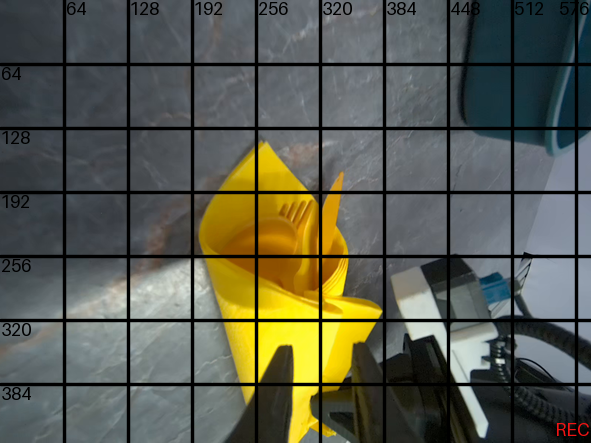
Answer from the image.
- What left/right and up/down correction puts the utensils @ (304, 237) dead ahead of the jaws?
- 0.6 cm to the left and 1.5 cm up
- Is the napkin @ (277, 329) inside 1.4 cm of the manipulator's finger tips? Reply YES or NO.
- NO
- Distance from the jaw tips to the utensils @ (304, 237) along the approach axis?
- 6.1 cm
